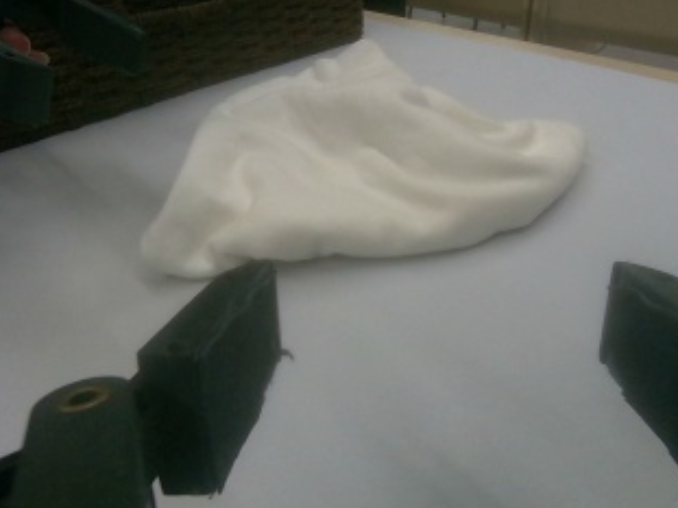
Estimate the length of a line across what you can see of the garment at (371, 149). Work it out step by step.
True size ≈ 21.8 cm
Edges: (179, 170), (578, 127)
Size in the image = √((578 - 179)² + (170 - 127)²) = 401 px
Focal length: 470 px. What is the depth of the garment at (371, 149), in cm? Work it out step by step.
Distance from the camera = focal length · true size / size in the image = 470 · 21.8 / 401 = 25.6 cm
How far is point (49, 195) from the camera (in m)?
0.28
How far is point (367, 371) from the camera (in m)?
0.17
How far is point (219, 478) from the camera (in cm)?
7.1
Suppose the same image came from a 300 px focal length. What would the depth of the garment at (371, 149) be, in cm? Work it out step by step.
Distance from the camera = focal length · true size / size in the image = 300 · 21.8 / 401 = 16.3 cm
